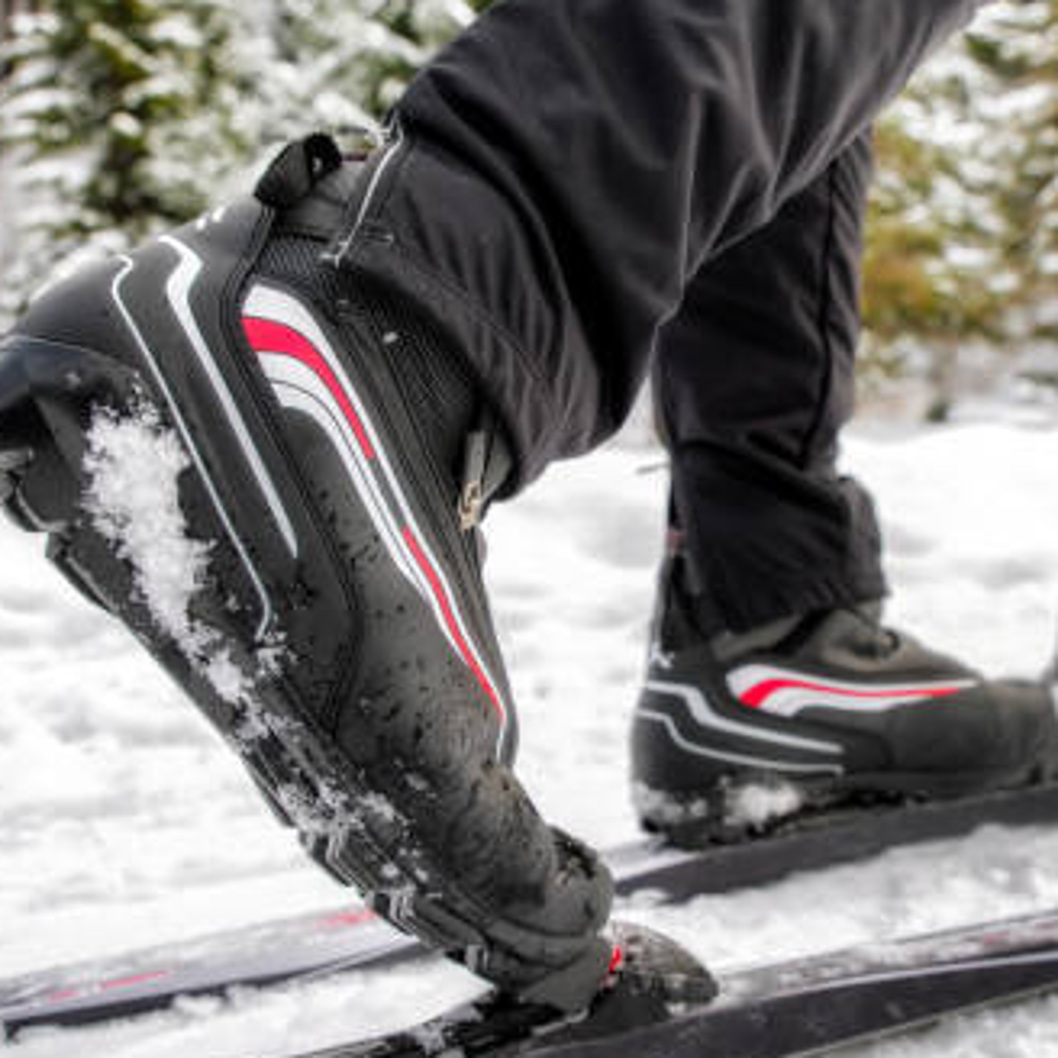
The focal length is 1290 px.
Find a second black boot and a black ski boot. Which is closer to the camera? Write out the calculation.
Second black boot: at (827, 724), depth ≈ 71.1 cm
Black ski boot: at (301, 556), depth ≈ 41.7 cm
Comparison: 41.7 < 71.1
Closer to the camera: black ski boot
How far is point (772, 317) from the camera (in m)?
0.69
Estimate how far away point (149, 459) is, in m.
0.40
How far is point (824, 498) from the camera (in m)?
0.70
